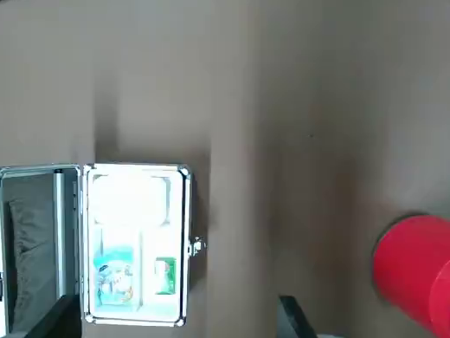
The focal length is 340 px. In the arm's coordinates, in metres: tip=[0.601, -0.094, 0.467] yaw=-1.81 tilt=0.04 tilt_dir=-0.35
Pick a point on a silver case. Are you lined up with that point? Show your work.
Silver case: at (131, 243)
Going straight down, the gripper lands at: (197, 197)
Error right in the picture ≈ -0.104 m
Error up in the picture ≈ -0.066 m
Picture right, in the arm's axes = (cos(yaw), sin(yaw)) = (cos(-1.81), sin(-1.81)) = (-0.237, -0.972)
Picture up, in the arm's axes = (-sin(yaw), cos(yaw)) = (0.972, -0.237)
Move = error right × picture right + error up × picture up = -0.104 × (-0.237, -0.972) + (-0.066) × (0.972, -0.237) = (-0.040, 0.117) m
New position = tip + move = (0.601, -0.094) + (-0.040, 0.117) = (0.561, 0.023) m
Distance to move = √((-0.040)² + 0.117²) = 0.124 m
Lined up (within 0.02 m)? 0.124 ≥ 0.02, so no
